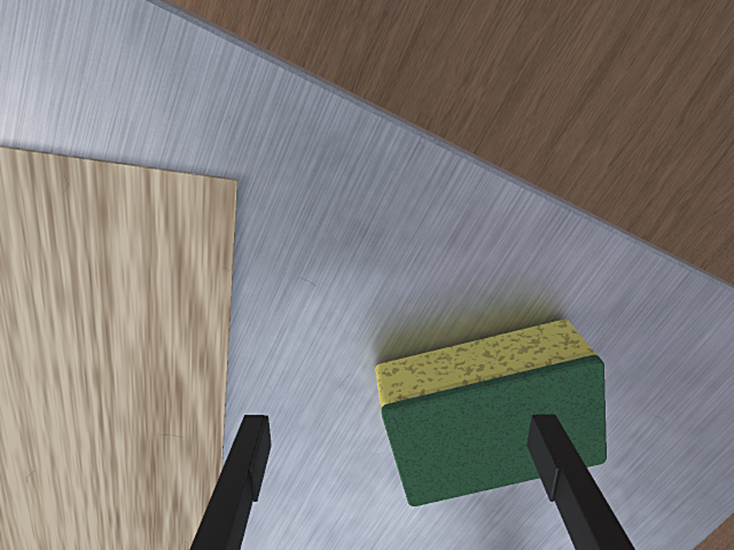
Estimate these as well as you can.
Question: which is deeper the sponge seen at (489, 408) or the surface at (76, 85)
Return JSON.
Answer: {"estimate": "sponge seen at (489, 408)"}

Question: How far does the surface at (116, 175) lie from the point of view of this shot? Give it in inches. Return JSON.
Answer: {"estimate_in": 7.9}

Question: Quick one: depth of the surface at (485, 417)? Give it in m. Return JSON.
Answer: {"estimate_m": 0.226}

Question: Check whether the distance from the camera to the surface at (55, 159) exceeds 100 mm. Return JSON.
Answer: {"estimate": true}

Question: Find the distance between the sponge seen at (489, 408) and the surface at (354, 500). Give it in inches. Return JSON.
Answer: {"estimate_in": 4.9}

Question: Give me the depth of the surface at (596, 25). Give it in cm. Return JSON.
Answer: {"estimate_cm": 76.0}

